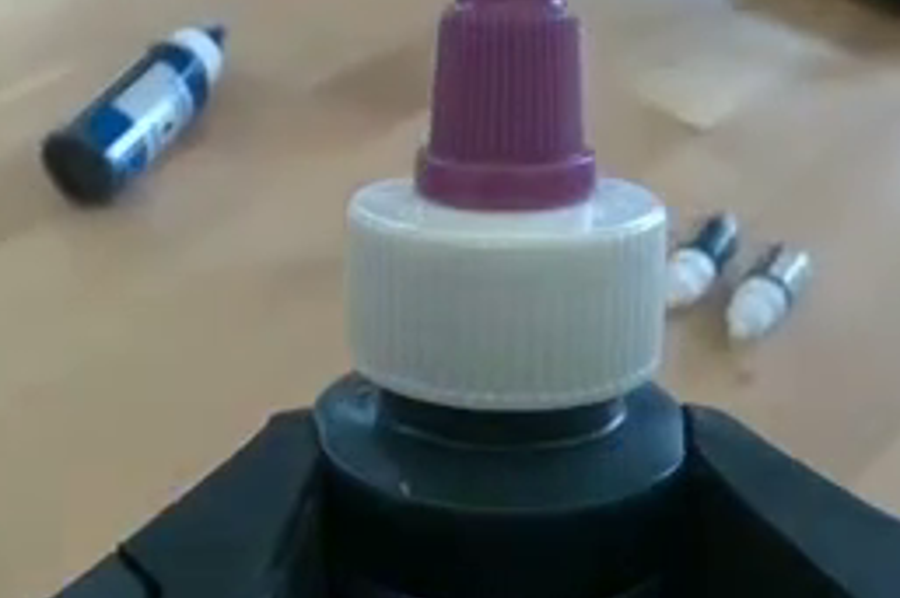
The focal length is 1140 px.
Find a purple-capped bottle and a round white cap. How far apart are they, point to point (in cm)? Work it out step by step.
Purple-capped bottle: at (502, 428), depth ≈ 9.2 cm
Round white cap: at (502, 299), depth ≈ 8.8 cm
Difference in the image plane ≈ 1.1 cm
Depth difference = 9.2 - 8.8 = 0.4 cm
Straight-line distance = √(difference in the image plane² + depth difference²) = √(1.1² + 0.4²) = 1.2 cm
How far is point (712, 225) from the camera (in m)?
0.434
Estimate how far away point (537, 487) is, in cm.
8.8
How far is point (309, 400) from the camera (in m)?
0.380
